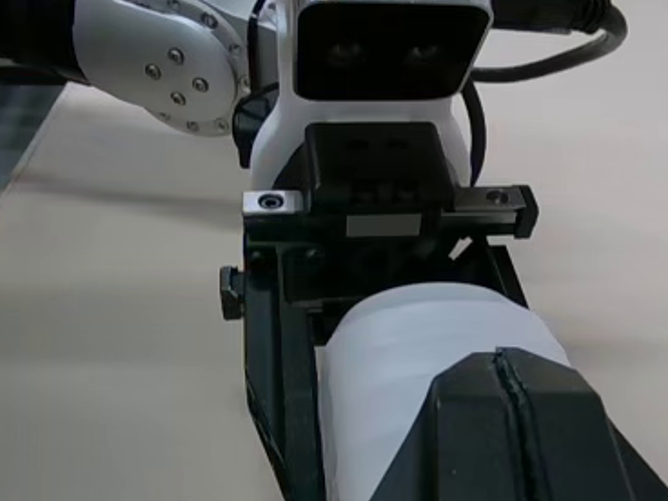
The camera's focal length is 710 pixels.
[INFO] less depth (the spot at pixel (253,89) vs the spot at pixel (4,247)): The spot at pixel (253,89).
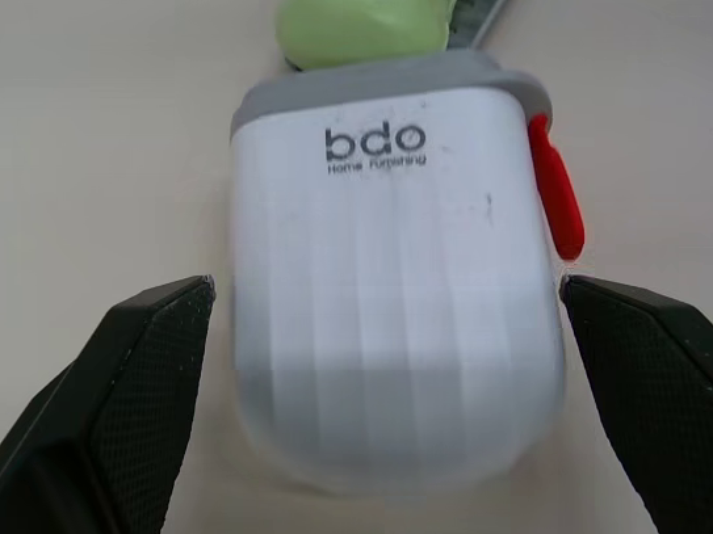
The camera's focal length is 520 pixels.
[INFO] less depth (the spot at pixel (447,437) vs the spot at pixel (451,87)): The spot at pixel (447,437).
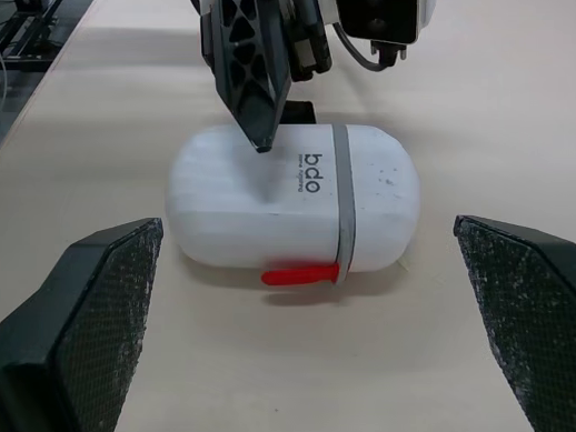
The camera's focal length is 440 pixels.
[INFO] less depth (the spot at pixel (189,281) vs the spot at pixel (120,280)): The spot at pixel (120,280).
